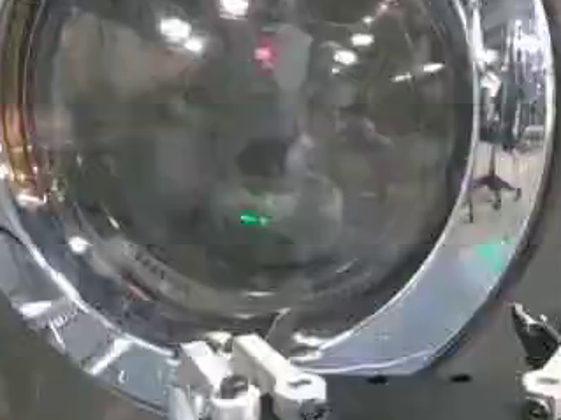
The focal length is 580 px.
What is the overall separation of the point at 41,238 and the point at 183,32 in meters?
0.24

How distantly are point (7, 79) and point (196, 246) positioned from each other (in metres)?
0.23

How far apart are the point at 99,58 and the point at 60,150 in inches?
3.81

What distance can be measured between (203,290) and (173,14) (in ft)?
0.88

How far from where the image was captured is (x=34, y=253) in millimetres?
590

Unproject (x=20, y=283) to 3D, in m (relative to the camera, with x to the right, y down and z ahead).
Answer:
(-0.235, 0.067, 0.587)

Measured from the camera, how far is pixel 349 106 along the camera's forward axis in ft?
1.79

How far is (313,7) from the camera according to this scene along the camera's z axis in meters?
0.53

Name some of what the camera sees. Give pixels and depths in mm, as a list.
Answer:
- door (236,99): 569 mm

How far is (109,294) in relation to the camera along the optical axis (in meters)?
0.59

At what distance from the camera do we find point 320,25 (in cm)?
53.3

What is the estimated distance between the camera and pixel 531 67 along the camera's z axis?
0.47 metres

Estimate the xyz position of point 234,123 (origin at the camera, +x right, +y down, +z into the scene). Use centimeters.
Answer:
(-4.2, -8.3, 57.5)

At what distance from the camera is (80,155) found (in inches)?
24.02

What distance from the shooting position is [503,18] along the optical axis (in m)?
0.46
